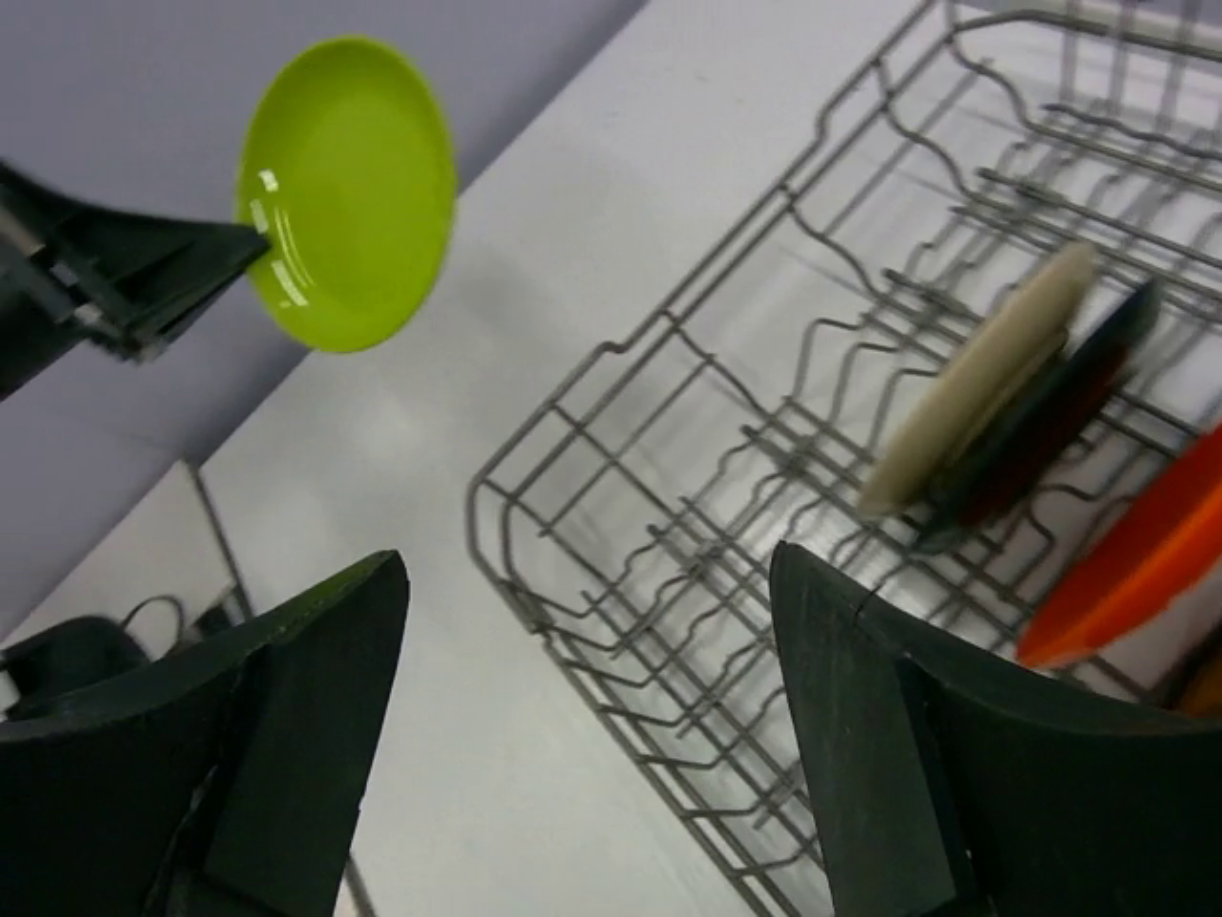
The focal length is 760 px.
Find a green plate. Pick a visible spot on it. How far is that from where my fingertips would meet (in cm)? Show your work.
Where the fingertips would meet: at (588, 561), depth: about 14.9 cm
Green plate: at (346, 172), depth: about 38.2 cm
Forward = object depth - fingertip depth = 38.2 - 14.9 = 23.3 cm
Right of the fingertips: about -13.1 cm
Down from the fingertips: about -16.7 cm
Total distance = sqrt(forward^2 + right^2 + down^2) = sqrt(23.3^2 + (-13.1)^2 + (-16.7)^2) = 31.5 cm
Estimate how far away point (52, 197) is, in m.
0.358
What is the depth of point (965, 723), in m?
0.068
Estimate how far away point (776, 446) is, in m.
0.444
